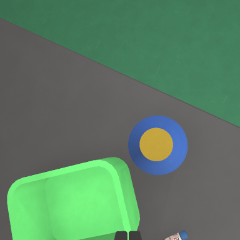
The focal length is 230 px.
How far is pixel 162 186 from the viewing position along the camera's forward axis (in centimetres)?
32.7

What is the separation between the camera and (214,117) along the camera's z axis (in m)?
0.325

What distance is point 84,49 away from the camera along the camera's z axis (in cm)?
125.5

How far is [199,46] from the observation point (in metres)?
1.144

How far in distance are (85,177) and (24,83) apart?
183mm

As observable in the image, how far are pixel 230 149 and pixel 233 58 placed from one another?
0.944m

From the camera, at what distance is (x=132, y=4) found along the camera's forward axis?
1.234 m

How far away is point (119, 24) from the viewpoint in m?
1.236

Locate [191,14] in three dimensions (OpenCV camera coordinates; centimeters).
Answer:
(36.1, -53.5, 117.0)

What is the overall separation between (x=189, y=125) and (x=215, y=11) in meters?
1.055

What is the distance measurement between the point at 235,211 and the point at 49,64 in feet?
1.145

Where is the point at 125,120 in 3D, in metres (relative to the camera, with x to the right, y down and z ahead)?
(0.009, 0.001, 0.347)

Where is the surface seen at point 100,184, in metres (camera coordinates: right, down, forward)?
(-0.029, 0.094, 0.340)

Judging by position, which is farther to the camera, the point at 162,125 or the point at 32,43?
the point at 32,43

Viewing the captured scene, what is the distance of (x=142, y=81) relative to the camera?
117.7cm

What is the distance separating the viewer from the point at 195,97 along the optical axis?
111.9 cm

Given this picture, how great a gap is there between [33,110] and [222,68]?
0.996m

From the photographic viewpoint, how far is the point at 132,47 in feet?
3.963

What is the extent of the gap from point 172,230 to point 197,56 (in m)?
0.994
